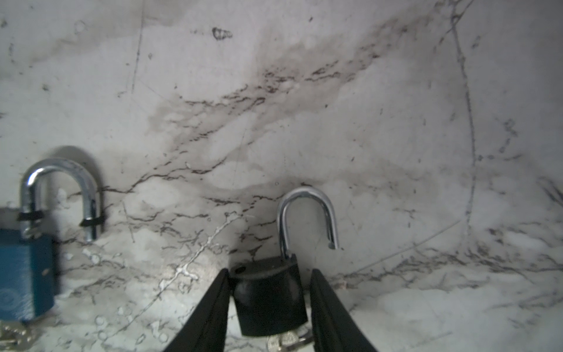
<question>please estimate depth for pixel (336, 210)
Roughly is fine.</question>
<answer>9 cm</answer>
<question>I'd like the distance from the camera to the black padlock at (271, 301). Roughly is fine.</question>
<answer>8 cm</answer>
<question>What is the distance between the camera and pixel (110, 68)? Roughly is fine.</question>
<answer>9 cm</answer>
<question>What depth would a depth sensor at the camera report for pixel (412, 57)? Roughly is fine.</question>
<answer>9 cm</answer>
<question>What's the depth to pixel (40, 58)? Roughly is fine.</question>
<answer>9 cm</answer>
